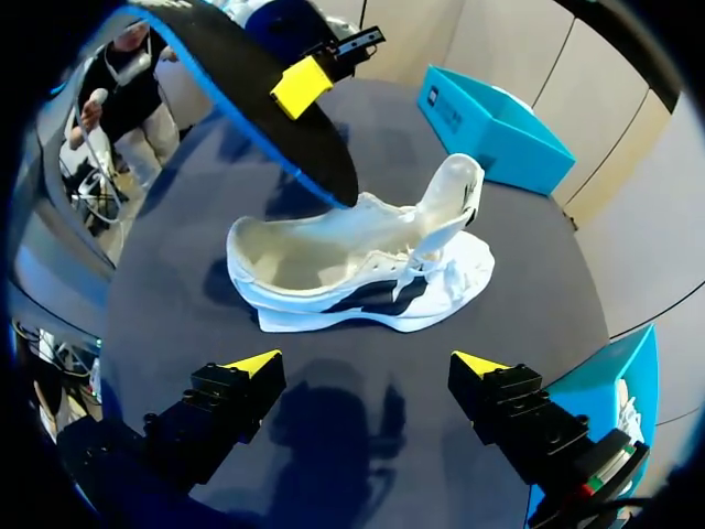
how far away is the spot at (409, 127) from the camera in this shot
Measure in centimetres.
47.1 cm
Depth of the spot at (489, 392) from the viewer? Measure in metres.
0.069 m
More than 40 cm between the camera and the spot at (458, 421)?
no
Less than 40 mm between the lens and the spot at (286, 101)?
no
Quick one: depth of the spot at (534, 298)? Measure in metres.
0.303 m
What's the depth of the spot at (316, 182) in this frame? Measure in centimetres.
10.3 cm
